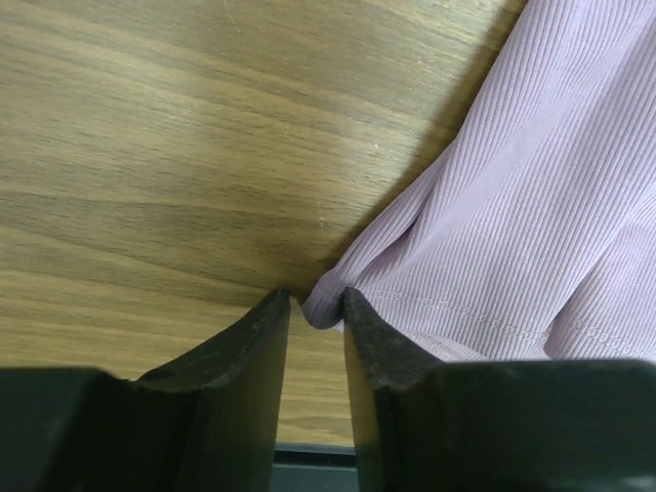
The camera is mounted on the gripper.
(1) Compute the depth difference, the spot at [207, 275] minus the spot at [128, 171]. [inches]
Solution: About 0.9 inches.
(2) distance camera the spot at [399, 128]
[inches]
Solution: About 4.8 inches.
(3) Please tell me the depth of the spot at [180, 214] as seen from the camera. [inches]
Solution: About 5.0 inches.
(4) Quick one: depth of the spot at [531, 247]? [inches]
Solution: About 5.6 inches.
(5) what's the real distance the spot at [128, 171] to the spot at [207, 275]
[inches]
Solution: About 1.7 inches.
